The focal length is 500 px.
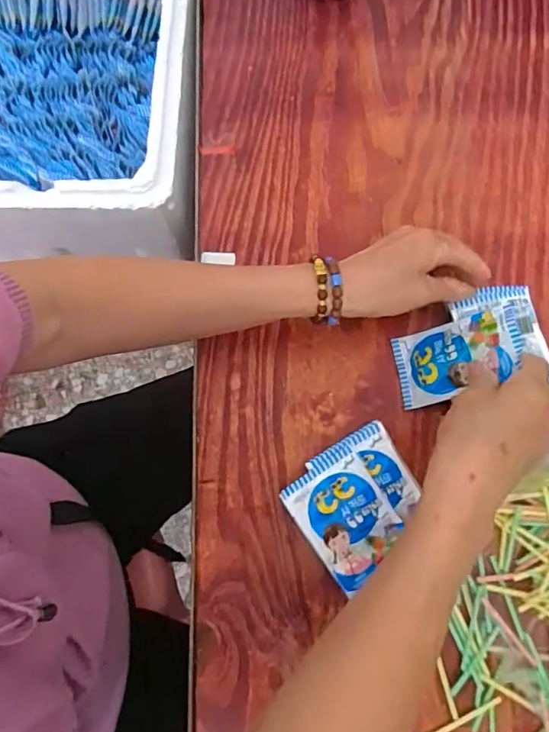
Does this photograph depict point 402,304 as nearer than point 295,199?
Yes

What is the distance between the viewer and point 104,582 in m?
0.45

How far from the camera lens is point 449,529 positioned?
298 millimetres

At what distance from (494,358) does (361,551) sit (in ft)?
0.61

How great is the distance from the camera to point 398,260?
14.87 inches

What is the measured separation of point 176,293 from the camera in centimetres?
36.9

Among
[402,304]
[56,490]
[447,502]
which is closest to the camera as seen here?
[447,502]

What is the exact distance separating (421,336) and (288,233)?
0.16 m

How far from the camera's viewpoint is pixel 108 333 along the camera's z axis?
36.7cm

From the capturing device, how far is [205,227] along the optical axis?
476 millimetres

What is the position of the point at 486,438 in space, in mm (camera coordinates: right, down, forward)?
(135, 43, 315)

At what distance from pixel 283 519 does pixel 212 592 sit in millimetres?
79

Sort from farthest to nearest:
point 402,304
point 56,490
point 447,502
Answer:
1. point 56,490
2. point 402,304
3. point 447,502

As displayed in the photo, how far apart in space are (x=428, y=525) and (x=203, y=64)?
0.50m

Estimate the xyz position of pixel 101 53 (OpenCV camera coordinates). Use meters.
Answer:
(-0.222, -0.411, 0.639)

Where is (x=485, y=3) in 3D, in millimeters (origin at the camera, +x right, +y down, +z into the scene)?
(231, -397, 517)

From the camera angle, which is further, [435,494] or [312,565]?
[312,565]

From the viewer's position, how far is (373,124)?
1.621 feet

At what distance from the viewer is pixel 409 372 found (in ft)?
1.43

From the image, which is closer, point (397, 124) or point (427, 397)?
point (427, 397)

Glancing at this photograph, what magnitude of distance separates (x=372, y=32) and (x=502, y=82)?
144 mm

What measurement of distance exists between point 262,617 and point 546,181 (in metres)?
0.47

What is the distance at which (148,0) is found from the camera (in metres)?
0.60
